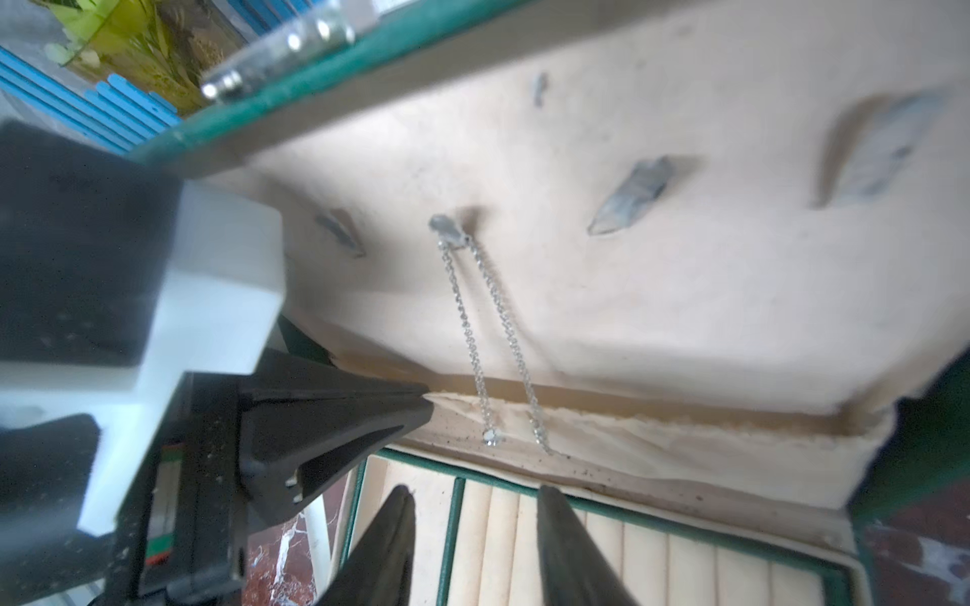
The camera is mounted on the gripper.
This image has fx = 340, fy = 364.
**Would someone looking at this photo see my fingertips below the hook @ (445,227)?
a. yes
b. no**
a

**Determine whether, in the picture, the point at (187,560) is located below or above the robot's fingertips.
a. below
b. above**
a

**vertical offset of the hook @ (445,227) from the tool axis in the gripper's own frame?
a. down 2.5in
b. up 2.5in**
b

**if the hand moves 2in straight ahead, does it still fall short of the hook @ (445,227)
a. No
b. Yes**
a

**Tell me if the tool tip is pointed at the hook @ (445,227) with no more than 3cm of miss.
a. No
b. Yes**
a

